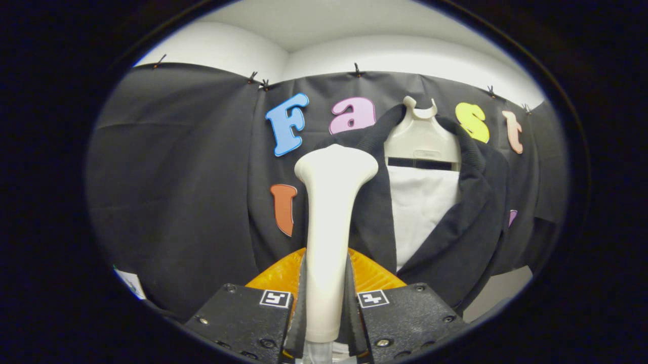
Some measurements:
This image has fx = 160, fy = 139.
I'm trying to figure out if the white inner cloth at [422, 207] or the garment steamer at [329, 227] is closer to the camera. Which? the garment steamer
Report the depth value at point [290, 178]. 72.9 centimetres
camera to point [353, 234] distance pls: 22.4 centimetres
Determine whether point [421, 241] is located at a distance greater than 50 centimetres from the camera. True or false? false
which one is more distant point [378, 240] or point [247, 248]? point [247, 248]
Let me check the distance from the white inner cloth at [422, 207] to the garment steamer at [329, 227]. 17.0 centimetres
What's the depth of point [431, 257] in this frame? 18.6 centimetres
